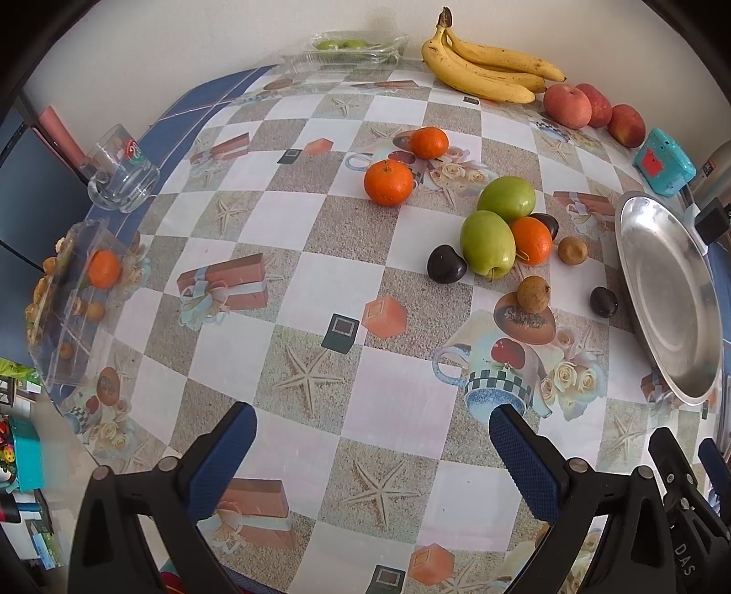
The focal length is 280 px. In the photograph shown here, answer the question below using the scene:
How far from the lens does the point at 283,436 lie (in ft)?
0.57

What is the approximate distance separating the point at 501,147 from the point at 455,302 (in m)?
0.20

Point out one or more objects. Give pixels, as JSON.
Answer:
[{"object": "empty steel plate", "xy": [667, 293]}, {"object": "glass mug", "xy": [119, 170]}, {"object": "clear box", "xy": [73, 297]}]

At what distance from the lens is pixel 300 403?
18.0cm

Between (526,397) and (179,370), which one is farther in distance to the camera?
(179,370)

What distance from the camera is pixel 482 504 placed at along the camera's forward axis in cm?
14.9

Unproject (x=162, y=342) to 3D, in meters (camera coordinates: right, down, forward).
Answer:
(-0.187, 0.019, 0.202)

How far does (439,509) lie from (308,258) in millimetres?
206

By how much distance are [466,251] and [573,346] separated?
113mm

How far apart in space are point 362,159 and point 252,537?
340 millimetres

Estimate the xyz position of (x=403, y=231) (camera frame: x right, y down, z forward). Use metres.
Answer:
(0.026, -0.071, 0.213)

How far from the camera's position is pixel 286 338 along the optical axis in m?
0.19

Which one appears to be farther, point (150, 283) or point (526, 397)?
point (150, 283)

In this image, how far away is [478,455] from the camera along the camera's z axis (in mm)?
161

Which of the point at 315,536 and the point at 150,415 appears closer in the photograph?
the point at 315,536

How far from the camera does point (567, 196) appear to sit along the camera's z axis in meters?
0.21

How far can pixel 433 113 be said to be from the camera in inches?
10.14

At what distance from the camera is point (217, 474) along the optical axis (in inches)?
2.75
